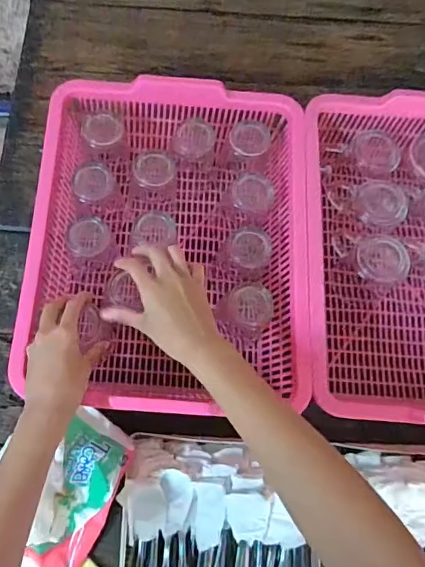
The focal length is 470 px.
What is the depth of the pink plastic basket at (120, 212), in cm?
56.3
